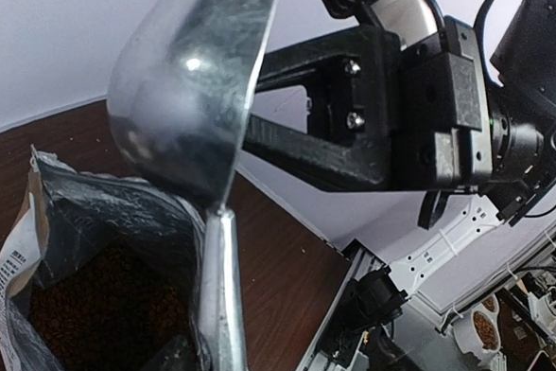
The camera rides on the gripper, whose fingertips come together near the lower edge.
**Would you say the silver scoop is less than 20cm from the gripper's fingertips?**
Yes.

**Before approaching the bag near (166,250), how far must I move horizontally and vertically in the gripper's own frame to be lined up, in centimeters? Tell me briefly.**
The gripper should go 8.9cm to the left and 5.2cm down.

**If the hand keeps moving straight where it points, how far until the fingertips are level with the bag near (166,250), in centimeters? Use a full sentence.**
Only counting the approach direction, the bag is forward of the fingertip plane by 12.8cm.

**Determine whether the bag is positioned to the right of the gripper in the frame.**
No.

